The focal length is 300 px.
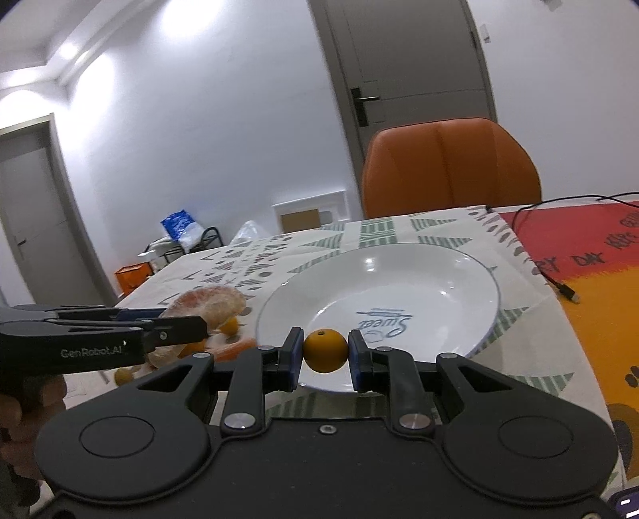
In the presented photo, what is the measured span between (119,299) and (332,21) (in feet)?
9.60

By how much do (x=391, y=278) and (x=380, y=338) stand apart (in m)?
0.08

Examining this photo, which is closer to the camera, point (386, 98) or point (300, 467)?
point (300, 467)

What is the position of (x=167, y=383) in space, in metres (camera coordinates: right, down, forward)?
(-0.046, 0.035, 0.072)

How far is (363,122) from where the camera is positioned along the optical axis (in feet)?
5.02

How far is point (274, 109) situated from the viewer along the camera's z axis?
157.7 cm

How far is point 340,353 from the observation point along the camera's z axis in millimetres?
120

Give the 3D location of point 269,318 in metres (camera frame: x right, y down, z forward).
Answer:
(-0.053, 0.049, 0.263)

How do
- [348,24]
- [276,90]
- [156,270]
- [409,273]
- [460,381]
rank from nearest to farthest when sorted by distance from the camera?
[460,381], [409,273], [348,24], [276,90], [156,270]

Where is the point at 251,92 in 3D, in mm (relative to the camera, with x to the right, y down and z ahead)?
(-459, -1028, 1545)

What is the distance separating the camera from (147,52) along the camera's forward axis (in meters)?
1.46

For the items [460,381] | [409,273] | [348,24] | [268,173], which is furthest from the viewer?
[268,173]

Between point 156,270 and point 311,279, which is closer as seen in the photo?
point 311,279

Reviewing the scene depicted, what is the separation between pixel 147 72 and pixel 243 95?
0.88m

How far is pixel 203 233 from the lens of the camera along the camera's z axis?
1.90m

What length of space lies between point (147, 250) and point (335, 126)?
1.61m

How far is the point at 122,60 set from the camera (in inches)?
58.84

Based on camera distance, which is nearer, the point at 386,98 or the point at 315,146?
the point at 386,98

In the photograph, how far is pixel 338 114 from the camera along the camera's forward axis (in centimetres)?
153.3

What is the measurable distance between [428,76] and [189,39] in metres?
1.55

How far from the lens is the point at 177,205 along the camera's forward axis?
1979mm

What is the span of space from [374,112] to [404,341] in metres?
1.56

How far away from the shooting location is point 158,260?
6.751 ft
